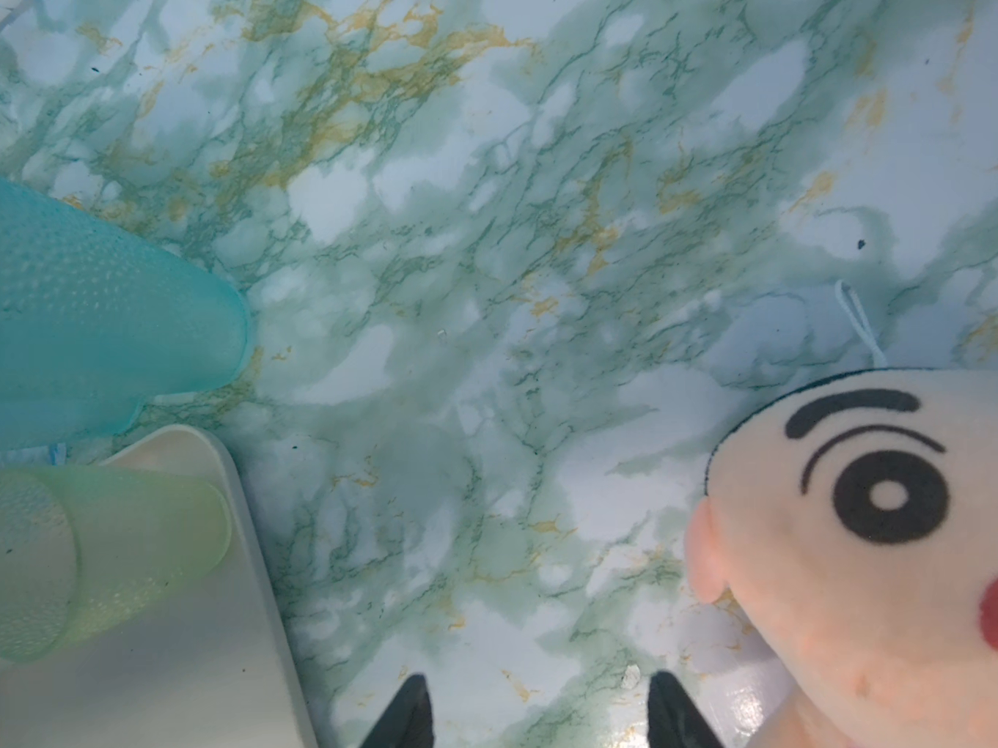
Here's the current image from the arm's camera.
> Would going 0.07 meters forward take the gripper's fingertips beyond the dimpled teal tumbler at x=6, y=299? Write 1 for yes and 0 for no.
0
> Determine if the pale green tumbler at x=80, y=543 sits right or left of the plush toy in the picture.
Left
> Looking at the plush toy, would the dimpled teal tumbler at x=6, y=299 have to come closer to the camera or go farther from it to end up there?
Closer
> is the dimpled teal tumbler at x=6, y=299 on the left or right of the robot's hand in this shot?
Left
